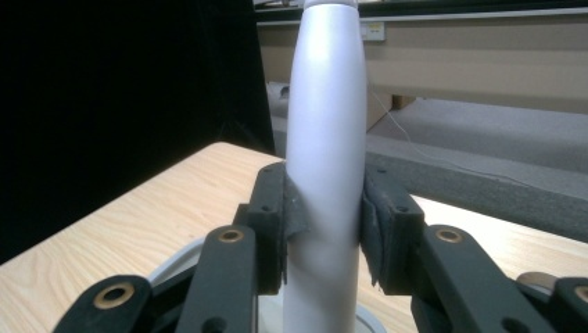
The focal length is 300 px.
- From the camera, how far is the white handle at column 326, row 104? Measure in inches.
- 3.4 in
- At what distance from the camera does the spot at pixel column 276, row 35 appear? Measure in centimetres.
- 171.7 cm
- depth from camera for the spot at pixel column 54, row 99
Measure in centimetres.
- 75.2 cm
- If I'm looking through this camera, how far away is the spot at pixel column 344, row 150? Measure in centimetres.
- 8.8 cm
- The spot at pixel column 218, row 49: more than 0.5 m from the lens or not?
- yes
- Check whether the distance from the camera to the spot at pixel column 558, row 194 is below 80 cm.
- no
